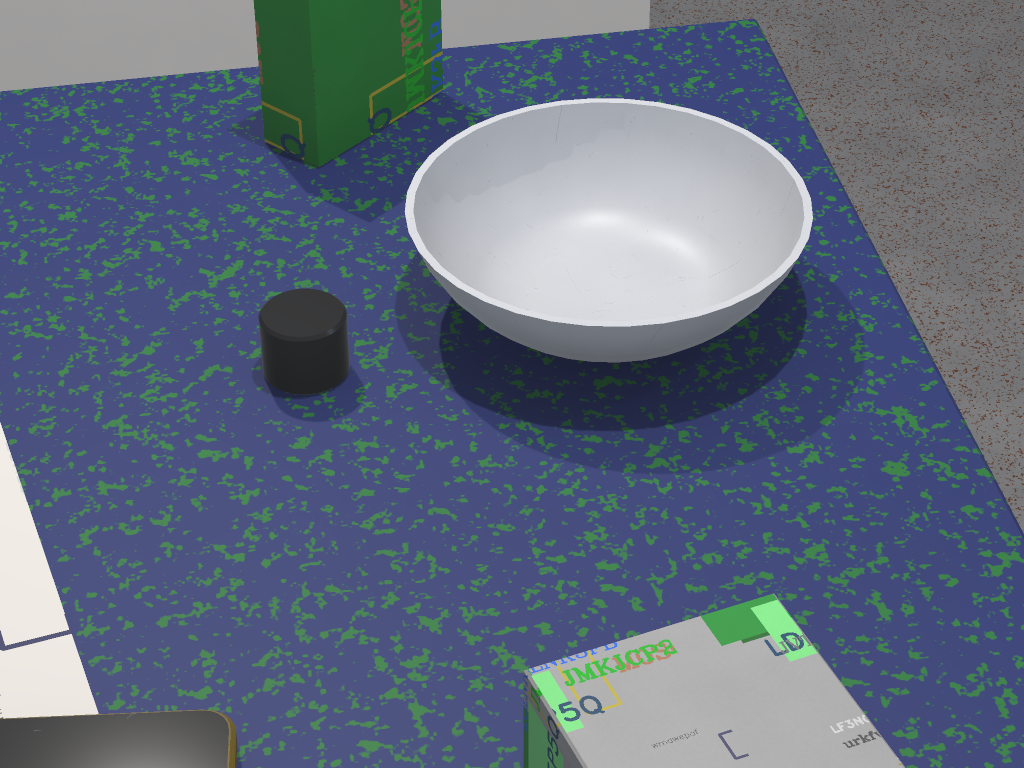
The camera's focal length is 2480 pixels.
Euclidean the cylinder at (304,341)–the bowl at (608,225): 0.14 m.
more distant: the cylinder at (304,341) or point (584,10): Point (584,10).
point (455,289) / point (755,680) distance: 0.23 m.
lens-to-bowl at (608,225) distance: 0.93 m.
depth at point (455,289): 0.84 m.
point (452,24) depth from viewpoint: 1.30 m.
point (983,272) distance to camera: 2.04 m.
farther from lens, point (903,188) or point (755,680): Point (903,188).
